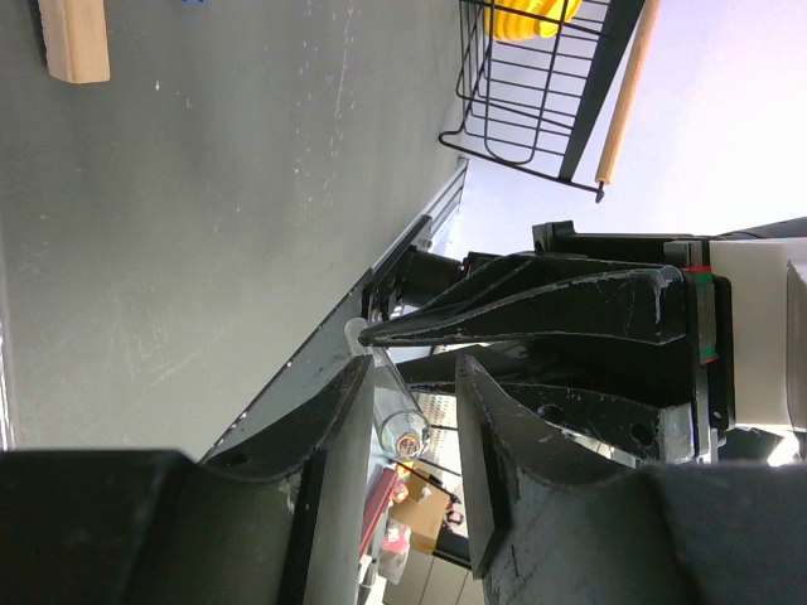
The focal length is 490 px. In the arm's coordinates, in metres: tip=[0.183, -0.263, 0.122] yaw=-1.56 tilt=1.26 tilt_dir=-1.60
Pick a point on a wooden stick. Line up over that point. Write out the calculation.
Wooden stick: pixel (73, 24)
Going straight down, the gripper lands at: (112, 281)
Error right in the picture ≈ 0.026 m, ignoring height (the point only appears left of the landing spot because of the viewpoint)
Error up in the picture ≈ 0.078 m
Picture right, in the arm's axes = (cos(yaw), sin(yaw)) = (cos(-1.56), sin(-1.56)) = (0.011, -1.000)
Picture up, in the arm's axes = (-sin(yaw), cos(yaw)) = (1.000, 0.011)
Move = error right × picture right + error up × picture up = 0.026 × (0.011, -1.000) + 0.078 × (1.000, 0.011) = (0.078, -0.025) m
Target = tip + move = (0.183, -0.263) + (0.078, -0.025) = (0.261, -0.288) m
Distance to move = √(0.078² + (-0.025)²) = 0.082 m
Already lined up (within 0.02 m)? 0.082 ≥ 0.02, so no
